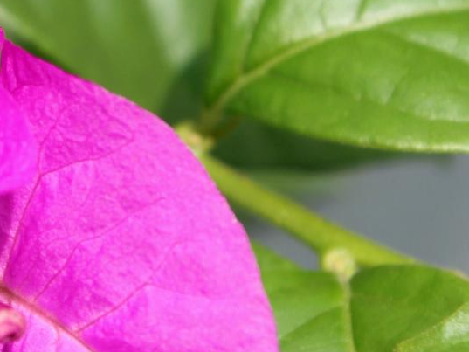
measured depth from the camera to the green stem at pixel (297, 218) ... 17.8 centimetres
